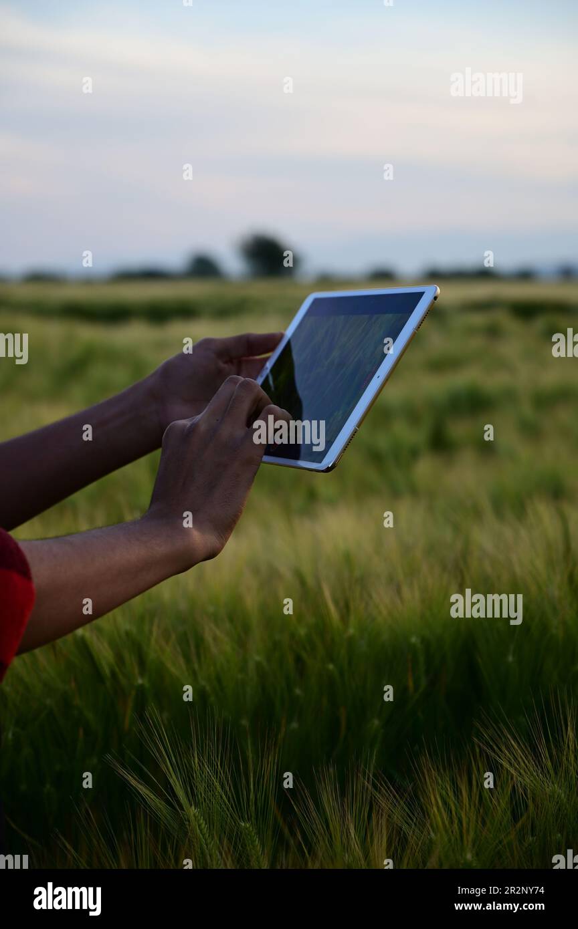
What depth does the camera see the tablet at (336, 368) at, in m? Reply in plain English.
The camera sees the tablet at (336, 368) at a depth of 1.26 m.
